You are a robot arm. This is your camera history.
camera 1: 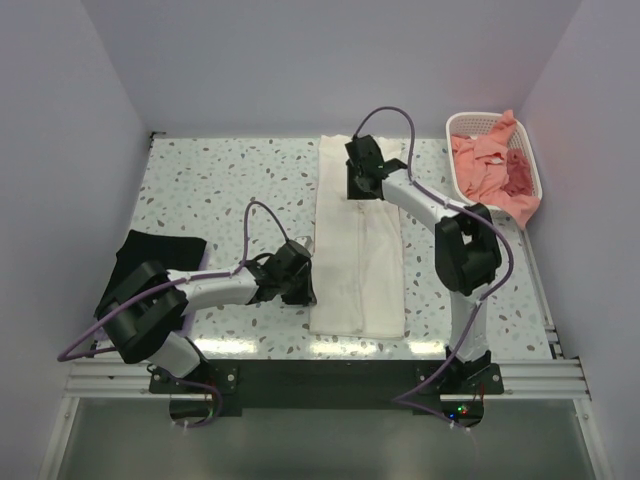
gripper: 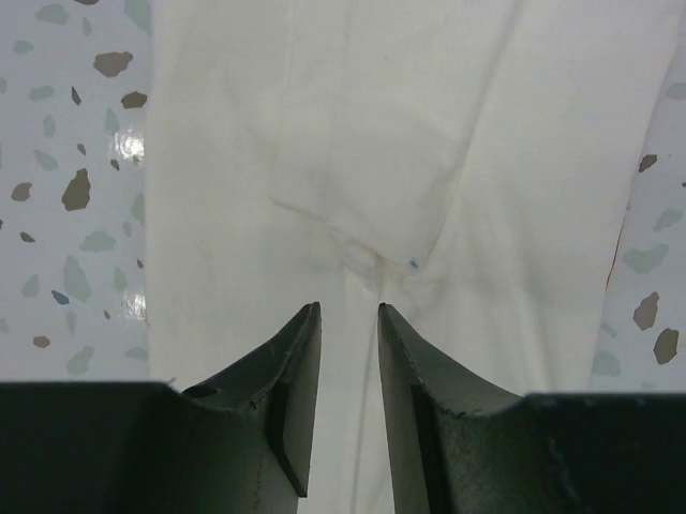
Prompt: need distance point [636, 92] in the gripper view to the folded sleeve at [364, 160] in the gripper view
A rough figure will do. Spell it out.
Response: Thirteen centimetres

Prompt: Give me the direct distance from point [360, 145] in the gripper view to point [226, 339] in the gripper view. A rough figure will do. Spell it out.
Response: Thirteen centimetres

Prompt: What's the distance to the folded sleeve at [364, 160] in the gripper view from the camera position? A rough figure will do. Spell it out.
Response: Twenty-two centimetres

